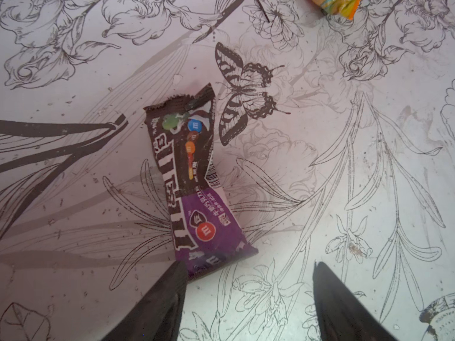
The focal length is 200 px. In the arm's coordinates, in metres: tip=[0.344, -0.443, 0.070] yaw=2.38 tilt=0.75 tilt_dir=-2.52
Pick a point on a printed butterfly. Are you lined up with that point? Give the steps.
Printed butterfly: pixel (251, 102)
Going straight down, the gripper lands at: (244, 261)
Gap right in the image ≈ 0.010 m
Gap up in the image ≈ 0.116 m
Image right, in the arm's axes = (cos(yaw), sin(yaw)) = (cos(2.38), sin(2.38)) = (-0.724, 0.690)
Image up, in the arm's axes = (-sin(yaw), cos(yaw)) = (-0.690, -0.724)
Move = gap right × image right + gap up × image up = 0.010 × (-0.724, 0.690) + 0.116 × (-0.690, -0.724) = (-0.087, -0.077) m
Goal = tip + move = (0.344, -0.443) + (-0.087, -0.077) = (0.257, -0.520) m
Distance to move = √((-0.087)² + (-0.077)²) = 0.116 m
Lined up (within 0.02 m)? 0.116 ≥ 0.02, so no
